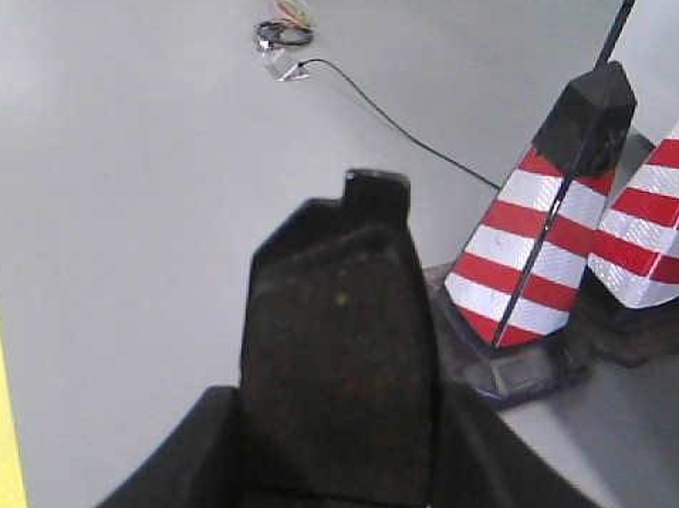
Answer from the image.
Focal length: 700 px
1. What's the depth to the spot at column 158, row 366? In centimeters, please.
136.8 centimeters
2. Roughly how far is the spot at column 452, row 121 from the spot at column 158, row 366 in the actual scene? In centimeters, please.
123.5 centimeters
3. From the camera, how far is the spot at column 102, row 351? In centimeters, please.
137.7 centimeters
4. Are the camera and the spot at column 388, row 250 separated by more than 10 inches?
No
